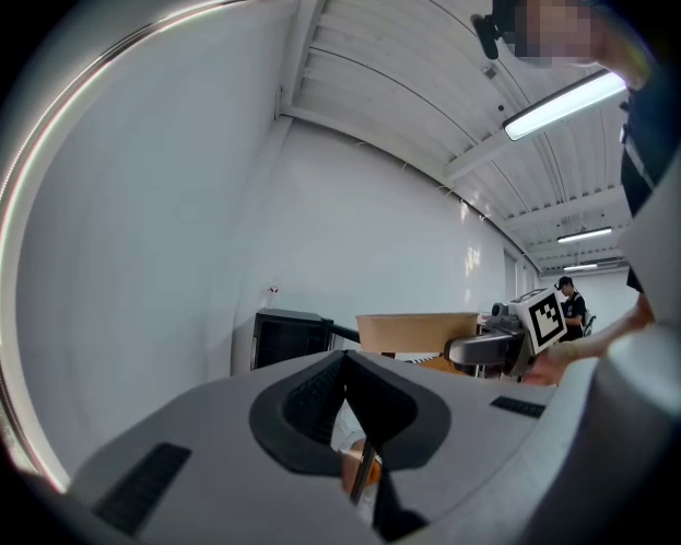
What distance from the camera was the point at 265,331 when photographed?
2.572ft

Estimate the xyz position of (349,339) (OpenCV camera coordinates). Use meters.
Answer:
(0.038, 0.292, 0.683)

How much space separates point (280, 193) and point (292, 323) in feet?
3.22

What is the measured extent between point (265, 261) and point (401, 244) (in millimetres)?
1206

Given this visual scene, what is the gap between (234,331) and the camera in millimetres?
972

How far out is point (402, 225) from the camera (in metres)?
1.54

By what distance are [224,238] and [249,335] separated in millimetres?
674

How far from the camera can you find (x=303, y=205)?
48.20 inches

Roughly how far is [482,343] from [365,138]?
1870mm

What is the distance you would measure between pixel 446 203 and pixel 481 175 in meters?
0.66

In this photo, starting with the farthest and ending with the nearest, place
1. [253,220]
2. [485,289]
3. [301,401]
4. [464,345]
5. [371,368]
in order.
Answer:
[485,289], [253,220], [464,345], [371,368], [301,401]

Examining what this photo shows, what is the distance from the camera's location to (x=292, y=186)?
1207mm

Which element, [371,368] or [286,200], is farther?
[286,200]

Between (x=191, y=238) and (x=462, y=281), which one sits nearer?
(x=191, y=238)

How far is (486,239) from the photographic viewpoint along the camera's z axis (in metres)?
2.22

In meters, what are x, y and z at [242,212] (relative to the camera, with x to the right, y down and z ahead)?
(-0.690, -0.420, 1.020)

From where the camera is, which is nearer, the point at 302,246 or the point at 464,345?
the point at 464,345

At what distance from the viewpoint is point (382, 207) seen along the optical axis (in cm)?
148.1

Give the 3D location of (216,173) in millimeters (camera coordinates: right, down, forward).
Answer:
(-604, -486, 622)

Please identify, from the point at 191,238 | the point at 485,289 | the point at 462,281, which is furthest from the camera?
the point at 485,289

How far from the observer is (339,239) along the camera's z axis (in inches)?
51.12

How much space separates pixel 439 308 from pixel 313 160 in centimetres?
195.4

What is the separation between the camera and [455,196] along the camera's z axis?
6.507ft
